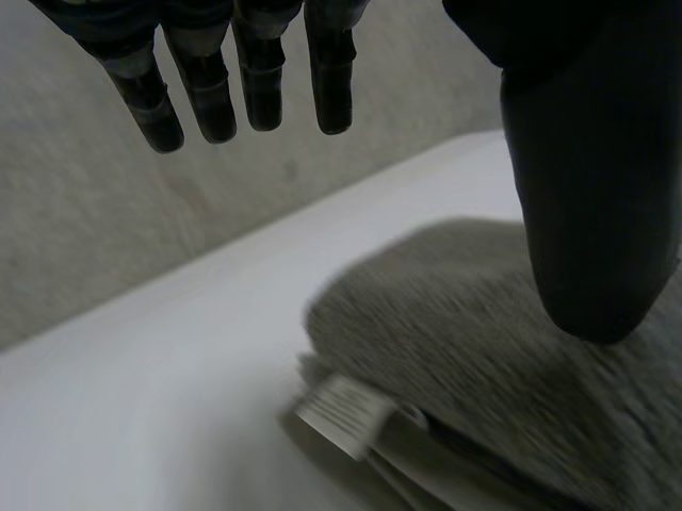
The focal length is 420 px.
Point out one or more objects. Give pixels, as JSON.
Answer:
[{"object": "small white label", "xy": [344, 410]}]

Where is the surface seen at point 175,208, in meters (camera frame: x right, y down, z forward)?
(-0.254, -0.078, 0.635)

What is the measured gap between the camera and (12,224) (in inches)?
20.62

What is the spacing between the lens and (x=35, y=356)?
0.489 metres

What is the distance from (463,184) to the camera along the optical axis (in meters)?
0.649

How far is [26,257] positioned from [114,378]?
271 millimetres

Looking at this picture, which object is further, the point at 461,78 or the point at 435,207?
the point at 461,78

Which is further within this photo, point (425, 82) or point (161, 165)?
point (425, 82)

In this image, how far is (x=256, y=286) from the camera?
19.27 inches

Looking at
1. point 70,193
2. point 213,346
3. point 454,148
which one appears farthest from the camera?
point 454,148

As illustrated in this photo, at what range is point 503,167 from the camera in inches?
26.85

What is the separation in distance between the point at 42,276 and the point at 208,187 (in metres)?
0.255

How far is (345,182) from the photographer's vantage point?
0.808m

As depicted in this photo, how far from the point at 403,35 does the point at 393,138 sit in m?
0.206

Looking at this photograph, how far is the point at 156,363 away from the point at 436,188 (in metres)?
0.474

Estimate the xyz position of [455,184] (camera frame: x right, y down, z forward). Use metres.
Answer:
(0.178, -0.117, 0.657)

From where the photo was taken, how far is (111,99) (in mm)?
568

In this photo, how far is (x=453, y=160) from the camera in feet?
2.604
